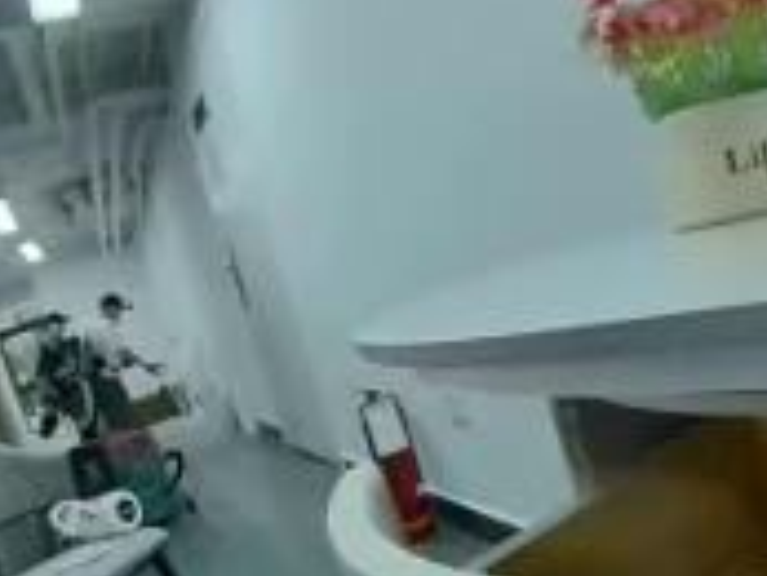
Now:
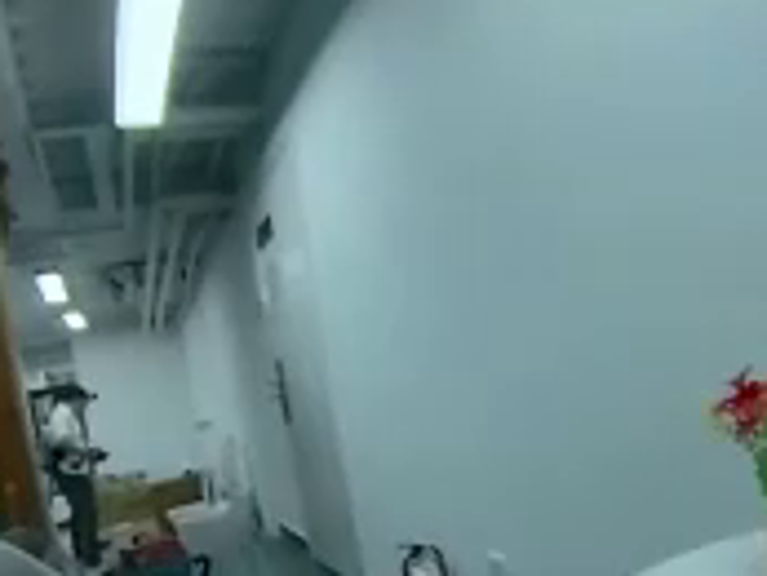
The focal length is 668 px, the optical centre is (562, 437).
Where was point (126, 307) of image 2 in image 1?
[81, 231]
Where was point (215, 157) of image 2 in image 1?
[143, 48]
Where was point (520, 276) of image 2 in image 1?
[439, 77]
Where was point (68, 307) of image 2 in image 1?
[21, 238]
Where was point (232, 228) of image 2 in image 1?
[171, 121]
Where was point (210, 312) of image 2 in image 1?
[164, 219]
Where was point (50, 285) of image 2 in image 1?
out of view
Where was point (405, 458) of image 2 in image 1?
[355, 310]
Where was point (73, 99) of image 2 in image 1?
out of view
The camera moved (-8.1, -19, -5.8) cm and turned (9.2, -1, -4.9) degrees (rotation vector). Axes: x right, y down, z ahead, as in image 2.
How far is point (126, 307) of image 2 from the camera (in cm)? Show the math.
Match in image 1: (81, 231)
Lens distortion: too large to triangulate
Depth by eye ≈ 420.8 cm
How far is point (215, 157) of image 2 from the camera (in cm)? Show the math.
Match in image 1: (143, 48)
Lens distortion: too large to triangulate
Depth by eye ≈ 348.5 cm
